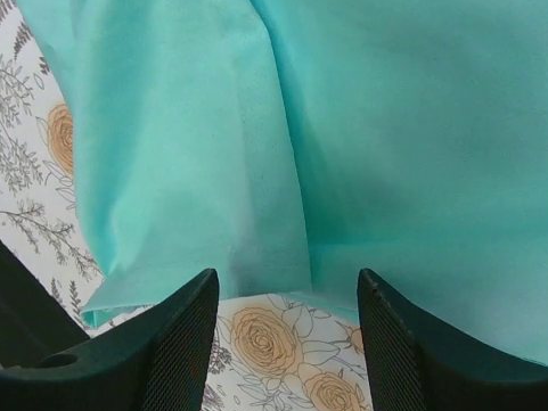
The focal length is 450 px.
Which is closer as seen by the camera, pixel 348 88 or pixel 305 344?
pixel 348 88

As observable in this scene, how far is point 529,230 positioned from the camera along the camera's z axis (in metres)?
0.14

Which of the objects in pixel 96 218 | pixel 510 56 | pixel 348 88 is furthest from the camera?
pixel 96 218

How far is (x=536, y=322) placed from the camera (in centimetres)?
15.0

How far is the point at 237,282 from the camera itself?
0.18m

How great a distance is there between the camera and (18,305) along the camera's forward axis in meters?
0.32

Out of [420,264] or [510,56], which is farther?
[420,264]

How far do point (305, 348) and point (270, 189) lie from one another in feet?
0.26

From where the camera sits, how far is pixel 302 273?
0.573 ft

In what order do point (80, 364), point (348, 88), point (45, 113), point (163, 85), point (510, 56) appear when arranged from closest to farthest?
point (80, 364) → point (510, 56) → point (348, 88) → point (163, 85) → point (45, 113)

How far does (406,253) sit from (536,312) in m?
0.05

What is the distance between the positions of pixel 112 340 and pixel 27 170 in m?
0.22

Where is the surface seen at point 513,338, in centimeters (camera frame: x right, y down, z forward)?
(8.6, 4.8, 15.5)

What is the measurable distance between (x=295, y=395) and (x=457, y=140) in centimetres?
14.4

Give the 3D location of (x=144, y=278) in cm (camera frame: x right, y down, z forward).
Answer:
(-6.0, 3.4, 20.7)

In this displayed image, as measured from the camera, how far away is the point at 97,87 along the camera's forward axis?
185 millimetres

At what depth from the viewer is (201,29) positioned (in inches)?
6.64

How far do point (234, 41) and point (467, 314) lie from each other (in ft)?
0.43

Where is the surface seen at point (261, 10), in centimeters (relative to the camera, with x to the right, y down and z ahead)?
(-0.4, -7.0, 16.4)

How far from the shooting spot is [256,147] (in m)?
0.17

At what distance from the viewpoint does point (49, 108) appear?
0.805ft

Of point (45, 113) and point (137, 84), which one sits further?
point (45, 113)

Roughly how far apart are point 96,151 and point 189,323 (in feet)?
0.39
